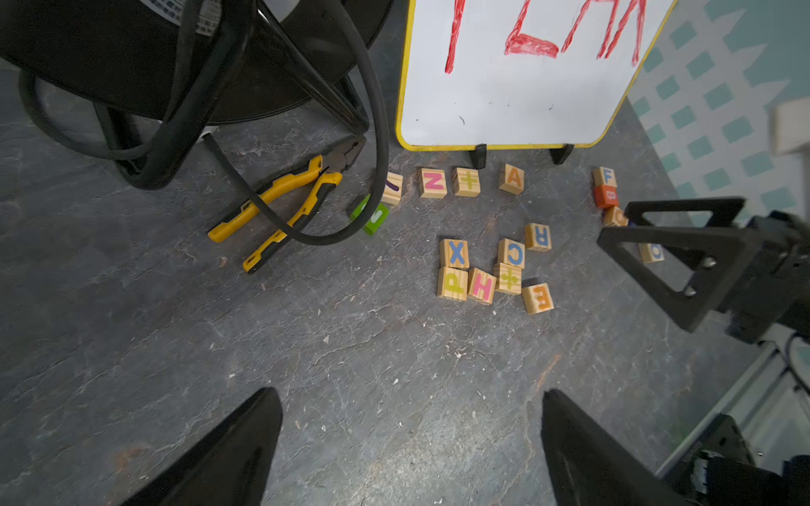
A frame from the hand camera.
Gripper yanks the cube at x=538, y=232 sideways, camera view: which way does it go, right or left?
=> Left
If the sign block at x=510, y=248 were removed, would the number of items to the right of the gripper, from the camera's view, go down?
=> Yes
